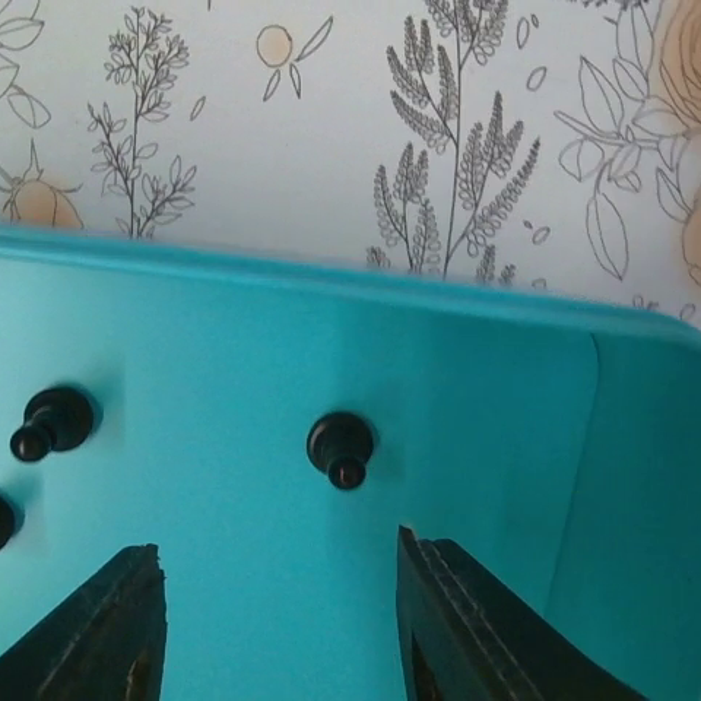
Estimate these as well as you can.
Q1. what depth is the fern-and-flower patterned table cover at
Options: 7 cm | 5 cm | 10 cm | 14 cm
A1. 14 cm

Q2. Length of the straight line joining the teal tray near (568, 419) and the fern-and-flower patterned table cover near (628, 152)?
Options: 10 cm | 6 cm | 4 cm | 2 cm
A2. 6 cm

